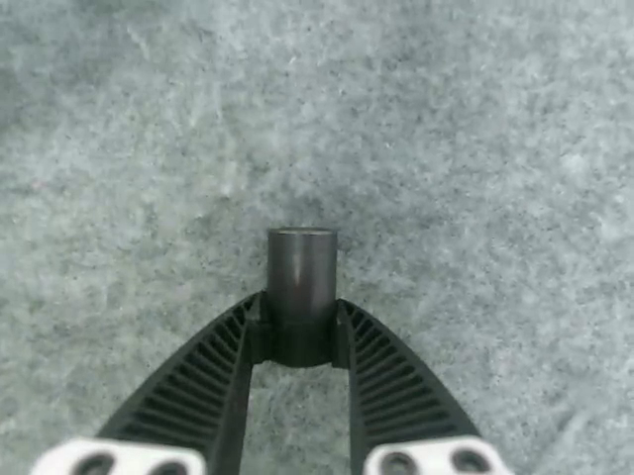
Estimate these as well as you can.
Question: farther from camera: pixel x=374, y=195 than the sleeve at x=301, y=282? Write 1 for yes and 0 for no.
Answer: 1

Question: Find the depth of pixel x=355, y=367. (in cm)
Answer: 10.2cm

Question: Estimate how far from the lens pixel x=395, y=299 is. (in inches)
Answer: 5.5in

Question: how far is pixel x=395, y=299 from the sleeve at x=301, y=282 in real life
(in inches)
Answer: 1.4in

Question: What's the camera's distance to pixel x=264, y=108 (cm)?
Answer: 14.4cm

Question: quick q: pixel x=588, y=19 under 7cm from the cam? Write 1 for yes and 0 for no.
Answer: 0

